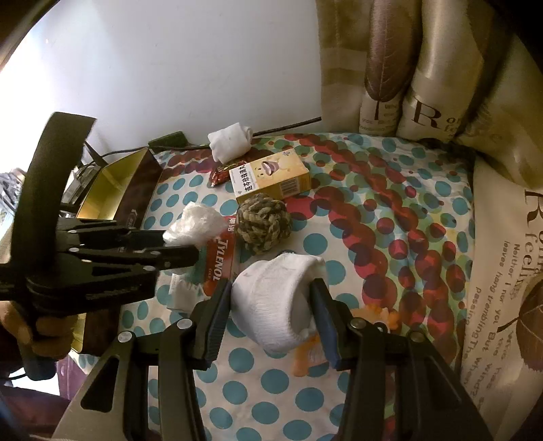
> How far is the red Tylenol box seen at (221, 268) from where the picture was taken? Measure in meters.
0.188 m.
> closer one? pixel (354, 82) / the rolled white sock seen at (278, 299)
The rolled white sock seen at (278, 299).
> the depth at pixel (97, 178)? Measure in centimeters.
30.5 cm.
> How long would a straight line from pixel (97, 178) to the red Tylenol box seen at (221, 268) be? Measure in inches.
14.0 in.
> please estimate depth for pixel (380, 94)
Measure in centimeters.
18.7 cm.
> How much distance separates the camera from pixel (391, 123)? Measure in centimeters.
23.6 cm.
